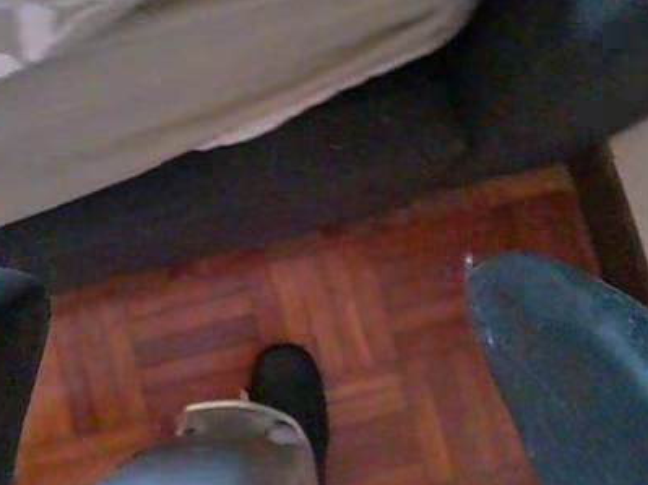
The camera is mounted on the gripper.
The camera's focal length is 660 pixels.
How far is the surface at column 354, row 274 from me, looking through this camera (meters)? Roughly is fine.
The surface at column 354, row 274 has a depth from the camera of 0.67 meters.
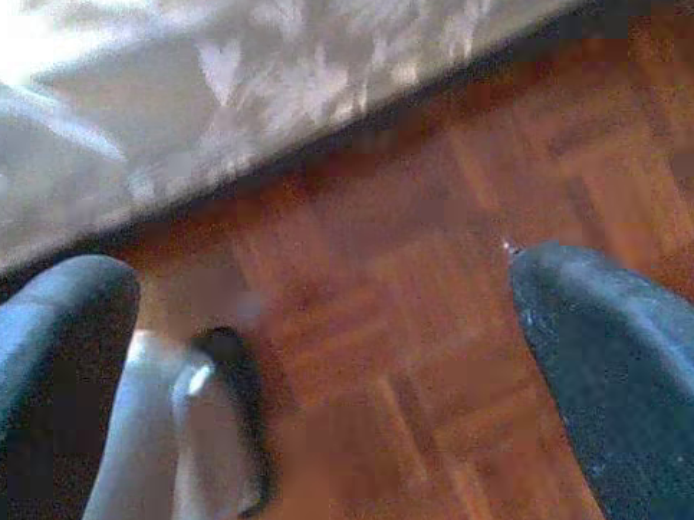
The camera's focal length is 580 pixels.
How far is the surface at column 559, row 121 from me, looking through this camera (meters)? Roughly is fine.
The surface at column 559, row 121 has a depth from the camera of 0.69 meters.
